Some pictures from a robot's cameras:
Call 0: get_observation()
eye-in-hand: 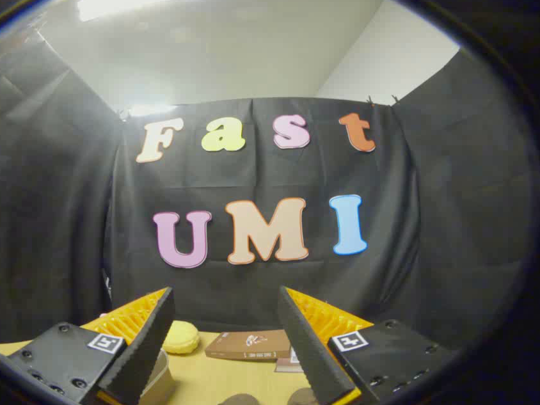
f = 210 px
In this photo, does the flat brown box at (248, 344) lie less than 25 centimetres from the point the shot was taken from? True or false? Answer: false
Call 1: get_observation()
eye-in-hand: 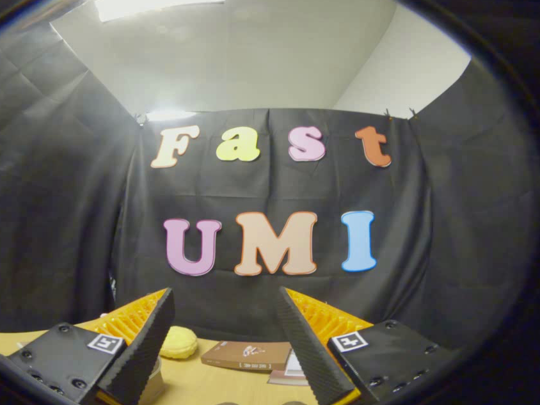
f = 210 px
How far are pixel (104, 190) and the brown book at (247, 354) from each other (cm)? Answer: 108.9 centimetres
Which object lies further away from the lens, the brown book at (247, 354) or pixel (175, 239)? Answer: pixel (175, 239)
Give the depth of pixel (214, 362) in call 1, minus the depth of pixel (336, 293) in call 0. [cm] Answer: -42.0 centimetres
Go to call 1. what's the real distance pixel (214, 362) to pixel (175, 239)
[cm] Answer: 71.1 centimetres
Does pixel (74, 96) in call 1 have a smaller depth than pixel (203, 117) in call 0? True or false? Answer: true
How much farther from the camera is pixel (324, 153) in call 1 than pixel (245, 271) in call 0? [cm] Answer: 16.6 centimetres
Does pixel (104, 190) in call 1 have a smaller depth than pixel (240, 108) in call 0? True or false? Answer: true
